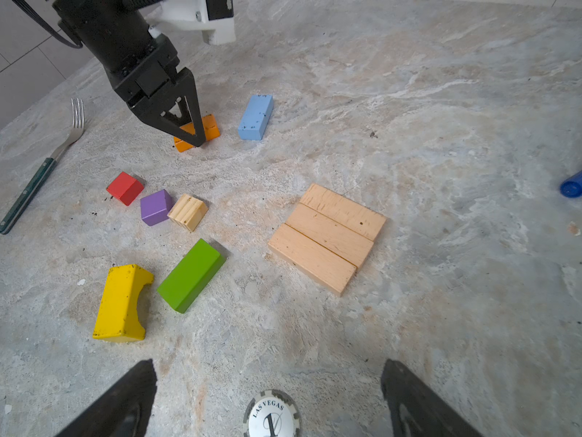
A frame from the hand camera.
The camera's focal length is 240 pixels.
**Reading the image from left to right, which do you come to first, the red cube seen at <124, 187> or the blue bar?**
the red cube

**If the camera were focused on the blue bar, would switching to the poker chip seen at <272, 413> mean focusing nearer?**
yes

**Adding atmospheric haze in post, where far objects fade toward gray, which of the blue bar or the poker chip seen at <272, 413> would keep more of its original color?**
the poker chip

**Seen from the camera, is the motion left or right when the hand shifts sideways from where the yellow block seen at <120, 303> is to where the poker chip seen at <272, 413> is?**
right

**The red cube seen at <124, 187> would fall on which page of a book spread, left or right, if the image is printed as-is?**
left

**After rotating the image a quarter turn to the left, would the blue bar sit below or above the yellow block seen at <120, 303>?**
above

